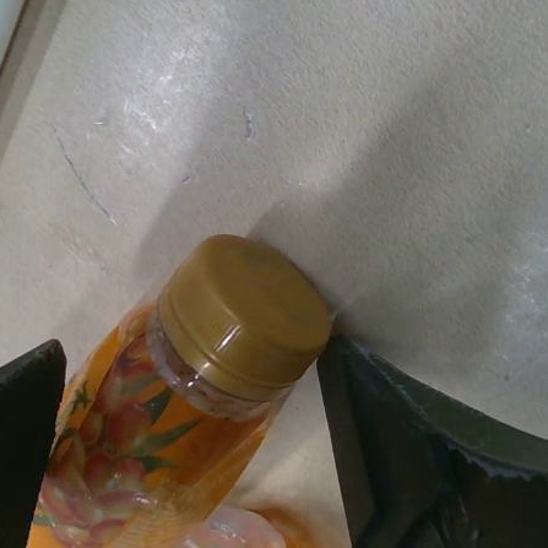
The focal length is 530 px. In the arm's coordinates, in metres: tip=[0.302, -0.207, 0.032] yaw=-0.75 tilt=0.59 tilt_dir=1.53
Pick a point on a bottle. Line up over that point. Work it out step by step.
Bottle: at (183, 383)
Spot straight below the gripper: (201, 343)
Error right in the picture ≈ 0.008 m, ignoring height (the point only appears left of the landing spot because of the viewpoint)
Error up in the picture ≈ 0.007 m, ignoring height (the point only appears below the landing spot because of the viewpoint)
Picture right, in the arm's axes = (cos(yaw), sin(yaw)) = (cos(-0.75), sin(-0.75)) = (0.732, -0.682)
Picture up, in the arm's axes = (-sin(yaw), cos(yaw)) = (0.682, 0.732)
Move = error right × picture right + error up × picture up = 0.008 × (0.732, -0.682) + 0.007 × (0.682, 0.732) = (0.011, 0.000) m
Goal = tip + move = (0.302, -0.207) + (0.011, 0.000) = (0.313, -0.207) m
Distance to move = √(0.011² + 0.000²) = 0.011 m
Lined up to begin with (within 0.02 m)? 0.011 < 0.02, so yes
